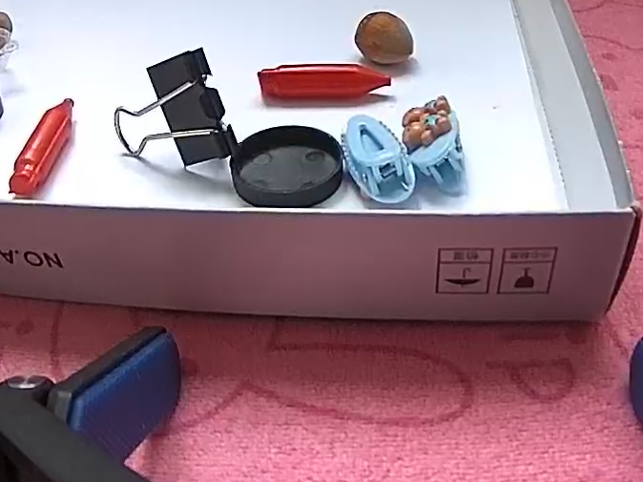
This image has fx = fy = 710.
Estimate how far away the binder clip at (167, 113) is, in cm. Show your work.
Real span: about 3.2 cm
Edges: (150, 67), (186, 165)
Span in pixels = sqrt((186 - 150)^2 + (165 - 67)^2) = 104 px
Depth = focal length * real span / span in pixels = 710 * 3.2 / 104 = 21.8 cm
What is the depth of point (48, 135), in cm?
20.9
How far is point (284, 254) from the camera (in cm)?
15.2
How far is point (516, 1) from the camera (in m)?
0.307
